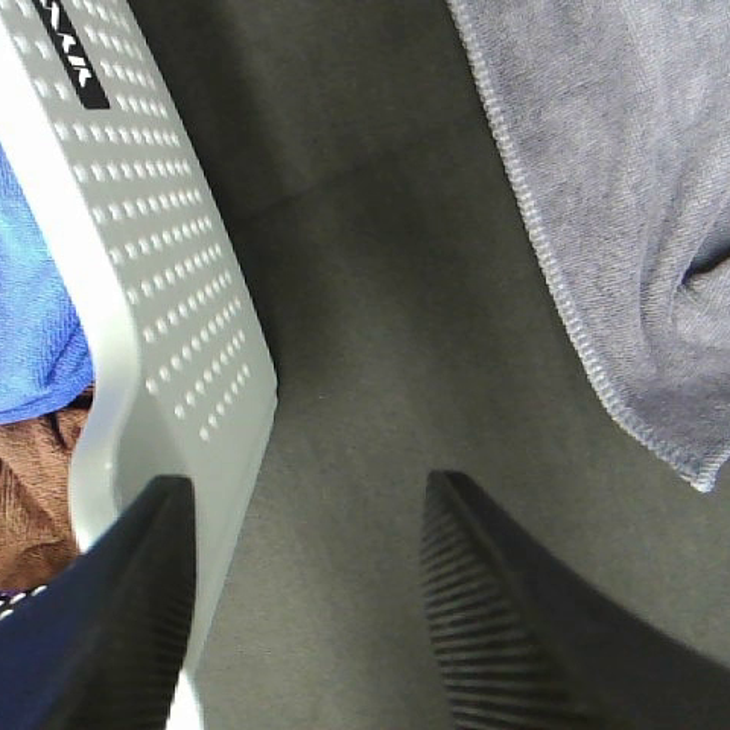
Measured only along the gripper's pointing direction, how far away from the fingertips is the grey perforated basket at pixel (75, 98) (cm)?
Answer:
Approximately 8.2 cm.
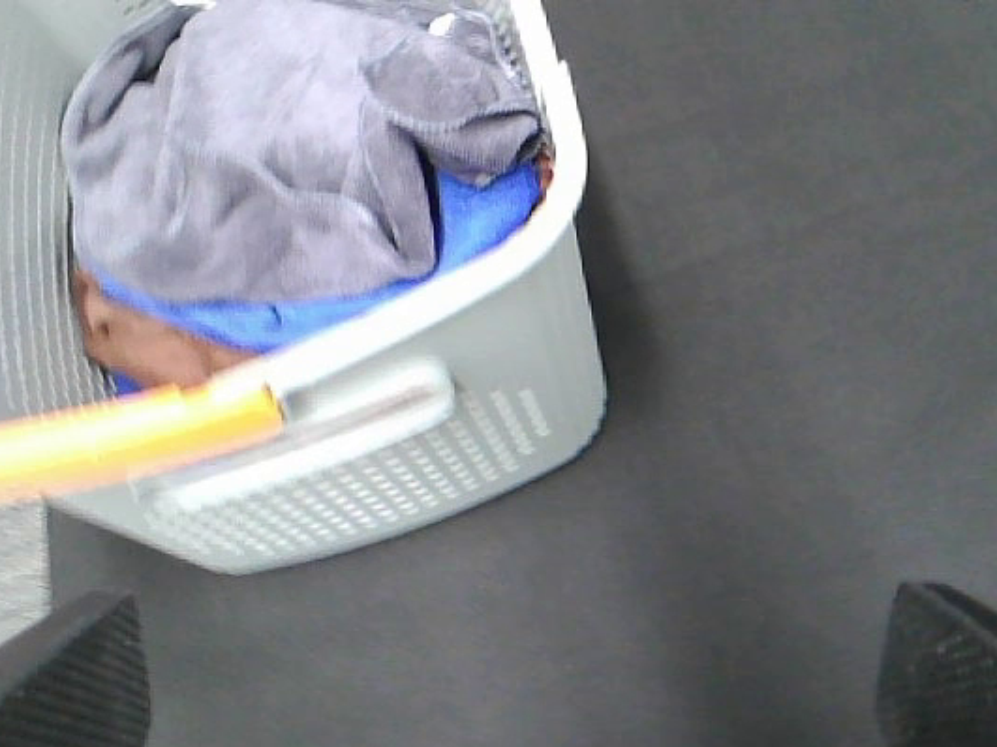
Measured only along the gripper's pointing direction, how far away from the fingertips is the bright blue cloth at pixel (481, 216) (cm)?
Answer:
Approximately 35.3 cm.
